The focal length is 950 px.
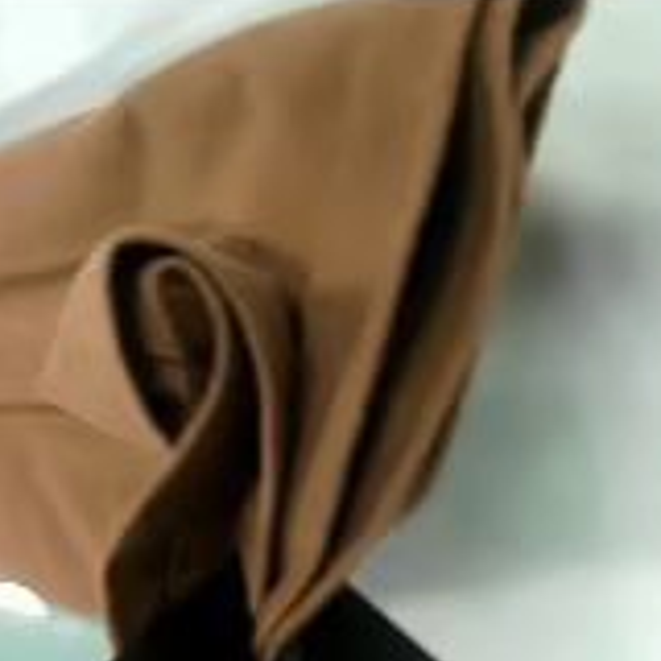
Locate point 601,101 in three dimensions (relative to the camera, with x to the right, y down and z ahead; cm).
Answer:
(4.7, -4.0, 17.2)

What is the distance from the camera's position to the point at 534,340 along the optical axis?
0.651ft

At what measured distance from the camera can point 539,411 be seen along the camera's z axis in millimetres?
204

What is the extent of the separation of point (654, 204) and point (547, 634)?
10.6 centimetres

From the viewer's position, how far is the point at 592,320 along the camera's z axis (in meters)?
0.19

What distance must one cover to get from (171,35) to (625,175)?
4.84 inches

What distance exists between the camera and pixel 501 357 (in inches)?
8.08

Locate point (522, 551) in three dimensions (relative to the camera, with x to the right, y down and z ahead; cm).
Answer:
(4.4, 5.1, 21.8)

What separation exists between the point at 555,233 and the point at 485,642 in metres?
0.11

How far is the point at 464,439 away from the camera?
219 millimetres

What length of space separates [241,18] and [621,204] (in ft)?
0.33

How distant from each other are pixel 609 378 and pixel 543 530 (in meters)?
0.04

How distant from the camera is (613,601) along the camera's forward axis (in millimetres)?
208

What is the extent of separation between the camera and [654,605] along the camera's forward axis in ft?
0.66

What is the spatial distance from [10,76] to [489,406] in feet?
0.60

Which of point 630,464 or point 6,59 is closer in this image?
point 630,464

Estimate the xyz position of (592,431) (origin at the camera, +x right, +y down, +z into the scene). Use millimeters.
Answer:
(53, 21, 197)

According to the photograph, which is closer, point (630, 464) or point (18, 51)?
point (630, 464)

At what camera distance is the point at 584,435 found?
19.9 cm

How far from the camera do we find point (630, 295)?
181 mm
